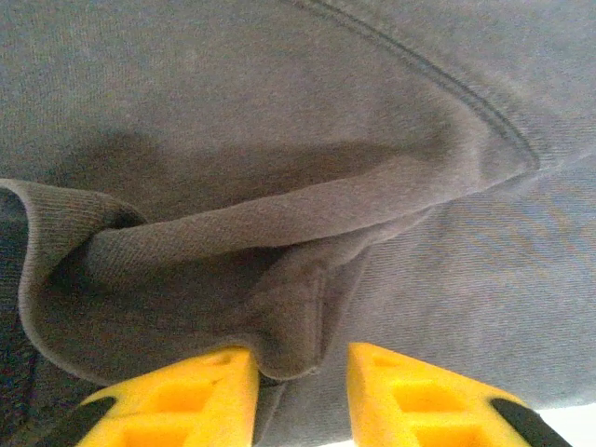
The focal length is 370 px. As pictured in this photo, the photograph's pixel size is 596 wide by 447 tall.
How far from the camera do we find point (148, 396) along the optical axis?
6.5 centimetres

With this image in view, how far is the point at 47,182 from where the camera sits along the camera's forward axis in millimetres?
110

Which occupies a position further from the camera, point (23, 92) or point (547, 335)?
point (547, 335)

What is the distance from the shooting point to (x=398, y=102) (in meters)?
0.13

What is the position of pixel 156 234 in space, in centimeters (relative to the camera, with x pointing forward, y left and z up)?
(9.0, 3.4, -0.2)

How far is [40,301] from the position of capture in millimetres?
84

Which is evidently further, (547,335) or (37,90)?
(547,335)

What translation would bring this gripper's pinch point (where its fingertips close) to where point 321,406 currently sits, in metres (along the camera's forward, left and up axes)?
(0.027, -0.007, -0.026)

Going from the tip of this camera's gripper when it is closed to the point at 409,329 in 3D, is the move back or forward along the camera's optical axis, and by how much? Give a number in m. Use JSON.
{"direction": "forward", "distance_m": 0.034}

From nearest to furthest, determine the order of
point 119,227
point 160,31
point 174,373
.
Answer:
point 174,373 < point 119,227 < point 160,31

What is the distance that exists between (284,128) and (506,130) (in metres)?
0.09

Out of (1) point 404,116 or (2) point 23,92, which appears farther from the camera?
(1) point 404,116

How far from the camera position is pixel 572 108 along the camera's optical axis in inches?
5.62

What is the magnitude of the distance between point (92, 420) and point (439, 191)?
0.370 ft

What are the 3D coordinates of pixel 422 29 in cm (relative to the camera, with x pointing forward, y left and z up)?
(13.6, -4.7, 7.3)

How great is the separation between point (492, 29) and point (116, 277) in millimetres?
159

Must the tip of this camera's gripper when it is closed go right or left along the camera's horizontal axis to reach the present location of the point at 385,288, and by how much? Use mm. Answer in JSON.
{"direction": "right", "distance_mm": 29}

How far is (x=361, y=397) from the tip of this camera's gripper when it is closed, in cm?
2.2

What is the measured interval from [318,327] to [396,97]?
0.280 feet

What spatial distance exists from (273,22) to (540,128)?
108mm

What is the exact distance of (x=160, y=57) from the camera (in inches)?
4.66

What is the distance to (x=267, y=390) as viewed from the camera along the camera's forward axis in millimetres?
104

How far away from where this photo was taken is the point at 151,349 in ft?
0.32

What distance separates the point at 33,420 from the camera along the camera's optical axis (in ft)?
0.32

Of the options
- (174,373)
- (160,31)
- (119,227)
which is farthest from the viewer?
(160,31)

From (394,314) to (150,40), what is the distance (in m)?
0.12

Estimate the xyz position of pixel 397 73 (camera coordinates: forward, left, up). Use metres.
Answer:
(0.133, -0.037, 0.056)
